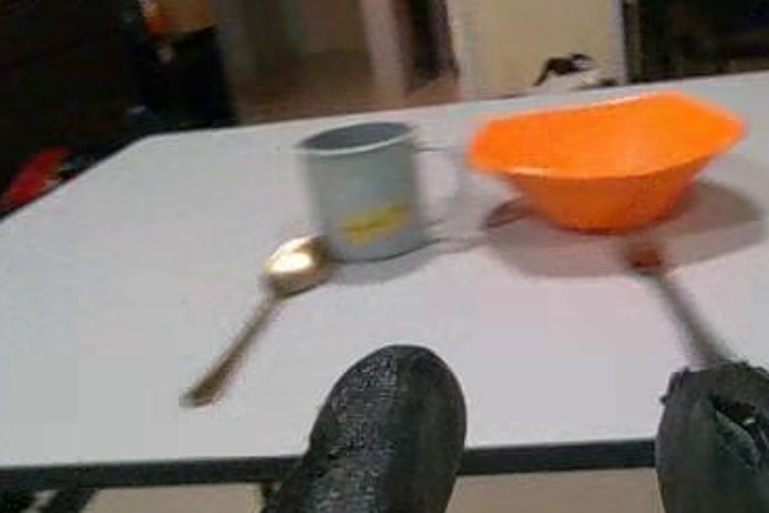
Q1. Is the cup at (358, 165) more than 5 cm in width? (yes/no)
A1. yes

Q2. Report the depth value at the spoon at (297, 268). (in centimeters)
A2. roughly 51.5 cm

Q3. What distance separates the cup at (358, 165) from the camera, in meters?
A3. roughly 0.515 m

